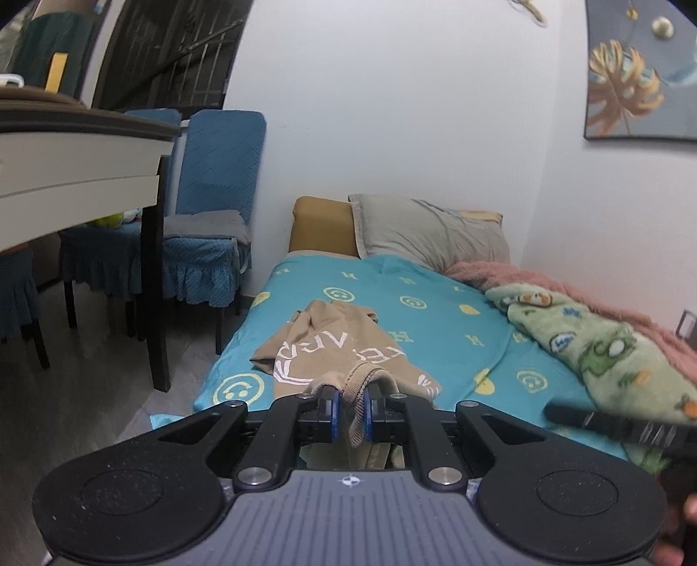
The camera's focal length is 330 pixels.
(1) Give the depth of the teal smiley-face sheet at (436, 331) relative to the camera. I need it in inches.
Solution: Around 27.8 in.
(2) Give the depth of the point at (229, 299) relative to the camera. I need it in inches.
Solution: Around 42.2 in.
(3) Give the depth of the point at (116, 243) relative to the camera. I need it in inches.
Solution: Around 35.7 in.
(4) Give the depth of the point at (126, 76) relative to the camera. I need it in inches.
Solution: Around 43.5 in.
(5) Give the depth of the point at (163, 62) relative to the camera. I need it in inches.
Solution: Around 43.5 in.
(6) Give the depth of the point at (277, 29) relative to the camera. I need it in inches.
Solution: Around 40.9 in.
